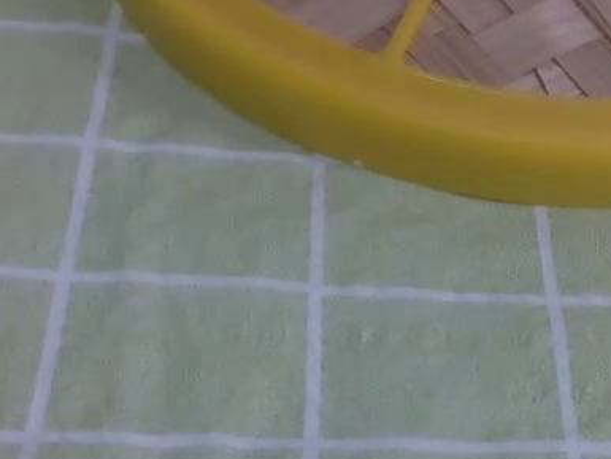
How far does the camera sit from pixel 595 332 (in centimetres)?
29.2

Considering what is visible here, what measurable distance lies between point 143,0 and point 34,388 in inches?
4.27

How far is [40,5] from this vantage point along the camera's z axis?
0.36m

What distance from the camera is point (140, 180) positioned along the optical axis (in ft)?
1.04

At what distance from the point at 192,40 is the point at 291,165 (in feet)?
0.12

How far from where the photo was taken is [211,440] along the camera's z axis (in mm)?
266

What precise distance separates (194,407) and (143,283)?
0.03m

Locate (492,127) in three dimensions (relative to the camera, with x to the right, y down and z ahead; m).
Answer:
(0.040, -0.022, 0.310)

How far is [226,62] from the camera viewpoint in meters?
0.33

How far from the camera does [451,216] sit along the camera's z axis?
1.034 feet

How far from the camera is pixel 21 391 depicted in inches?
10.71

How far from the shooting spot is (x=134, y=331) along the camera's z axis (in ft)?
0.94

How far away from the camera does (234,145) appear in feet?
1.07

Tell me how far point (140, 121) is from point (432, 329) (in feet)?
0.28

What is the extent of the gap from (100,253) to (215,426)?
5.1 centimetres

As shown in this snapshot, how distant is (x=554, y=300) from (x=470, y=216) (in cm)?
2.9

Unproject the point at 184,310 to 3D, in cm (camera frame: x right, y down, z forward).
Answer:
(-2.4, 1.6, 28.9)

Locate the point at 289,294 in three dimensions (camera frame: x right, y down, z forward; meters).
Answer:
(-0.003, 0.013, 0.295)
